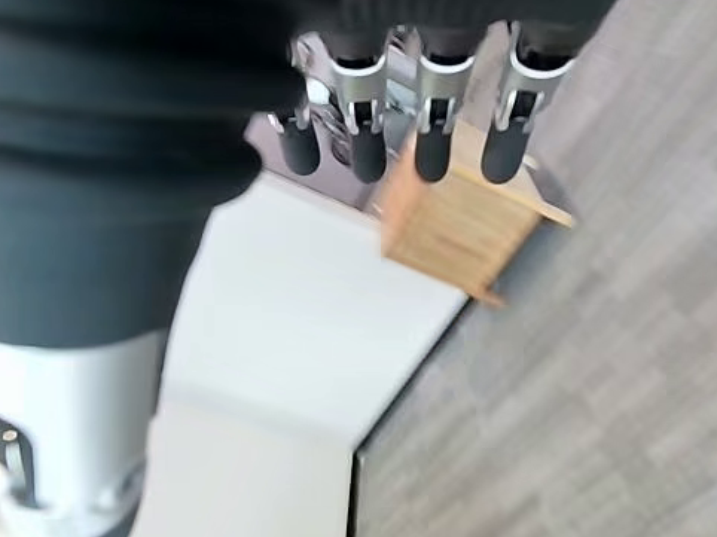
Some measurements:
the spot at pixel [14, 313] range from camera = 2.7 inches
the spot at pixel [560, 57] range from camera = 4.4 inches
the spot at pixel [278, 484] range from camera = 74.1 inches
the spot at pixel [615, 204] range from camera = 40.6 inches
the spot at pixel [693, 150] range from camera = 34.7 inches
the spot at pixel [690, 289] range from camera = 31.5 inches
